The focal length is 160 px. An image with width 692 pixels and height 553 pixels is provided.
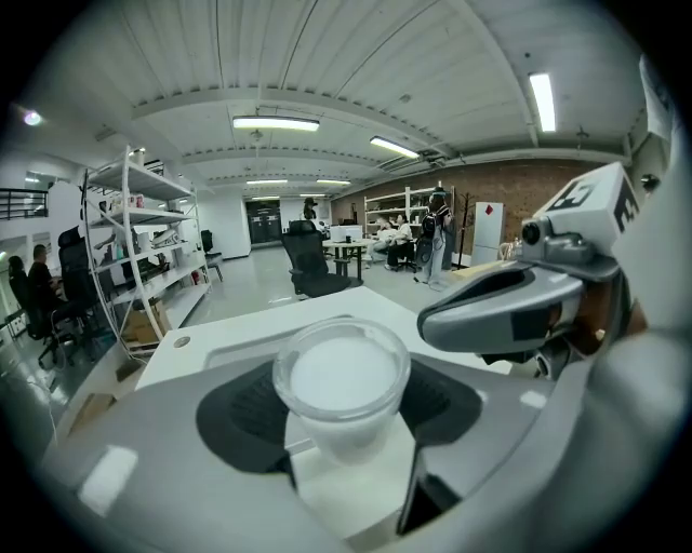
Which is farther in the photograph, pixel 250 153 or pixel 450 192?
pixel 450 192

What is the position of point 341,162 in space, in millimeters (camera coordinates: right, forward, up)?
(-127, 3338, 2649)

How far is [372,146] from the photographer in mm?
2889

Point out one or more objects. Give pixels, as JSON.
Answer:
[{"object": "small translucent white plastic cup", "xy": [340, 381]}]

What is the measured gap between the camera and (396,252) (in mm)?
3123

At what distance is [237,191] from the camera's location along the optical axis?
4547mm

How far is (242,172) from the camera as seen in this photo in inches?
139.77

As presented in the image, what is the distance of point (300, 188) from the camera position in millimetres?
4702

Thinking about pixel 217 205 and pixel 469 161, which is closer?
pixel 469 161

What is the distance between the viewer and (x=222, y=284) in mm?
2731

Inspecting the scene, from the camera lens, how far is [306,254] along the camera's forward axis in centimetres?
163.1

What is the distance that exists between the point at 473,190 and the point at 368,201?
287.5 cm

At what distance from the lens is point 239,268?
381.0 centimetres

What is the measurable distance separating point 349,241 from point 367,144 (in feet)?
7.772

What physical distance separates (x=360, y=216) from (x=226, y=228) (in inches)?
177.48

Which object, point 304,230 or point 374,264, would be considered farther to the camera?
point 374,264

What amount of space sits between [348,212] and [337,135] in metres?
2.673

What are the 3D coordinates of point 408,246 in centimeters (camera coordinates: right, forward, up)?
(121.9, 308.8, 58.5)
